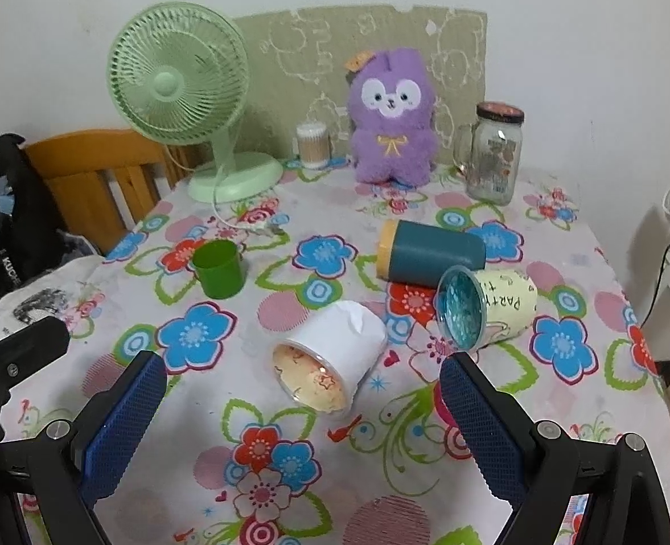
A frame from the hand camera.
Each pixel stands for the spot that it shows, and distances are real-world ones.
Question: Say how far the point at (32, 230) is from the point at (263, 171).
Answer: 702 millimetres

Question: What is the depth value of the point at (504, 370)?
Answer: 279 millimetres

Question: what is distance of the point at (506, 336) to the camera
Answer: 279 millimetres

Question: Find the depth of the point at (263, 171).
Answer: 567 millimetres

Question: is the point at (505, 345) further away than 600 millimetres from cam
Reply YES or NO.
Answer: NO

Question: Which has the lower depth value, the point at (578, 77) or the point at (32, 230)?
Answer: The point at (578, 77)

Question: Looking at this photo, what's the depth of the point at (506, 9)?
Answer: 399 millimetres

